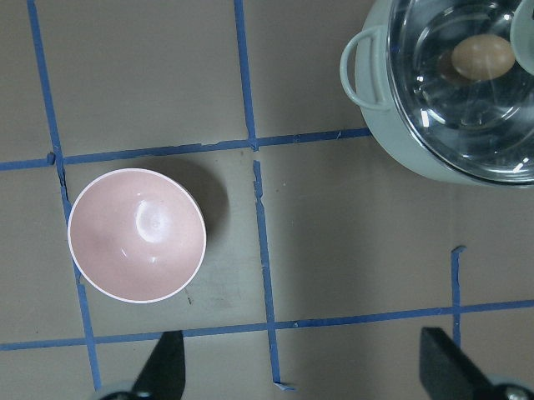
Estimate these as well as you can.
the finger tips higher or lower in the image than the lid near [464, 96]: lower
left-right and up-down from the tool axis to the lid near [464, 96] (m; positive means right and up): (0.193, 0.142)
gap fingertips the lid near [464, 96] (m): 0.353
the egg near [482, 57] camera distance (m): 0.370
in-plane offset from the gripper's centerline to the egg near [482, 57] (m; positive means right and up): (0.193, 0.173)
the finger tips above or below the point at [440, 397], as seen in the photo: above
